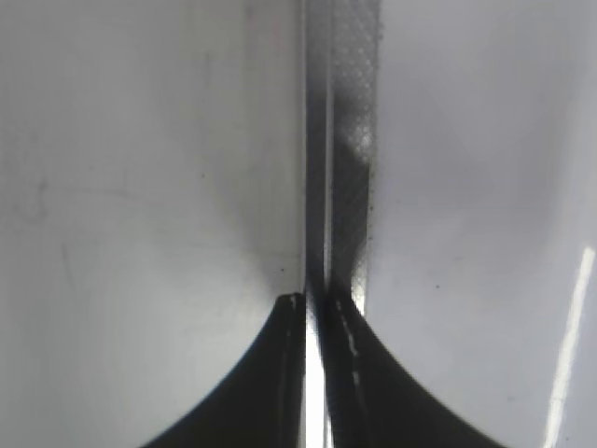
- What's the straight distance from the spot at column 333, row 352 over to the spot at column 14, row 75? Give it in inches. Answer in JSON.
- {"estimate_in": 3.6}
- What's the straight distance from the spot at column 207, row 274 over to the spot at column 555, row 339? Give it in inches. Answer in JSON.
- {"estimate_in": 3.9}
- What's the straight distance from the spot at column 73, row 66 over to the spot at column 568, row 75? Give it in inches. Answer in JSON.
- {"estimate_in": 4.4}
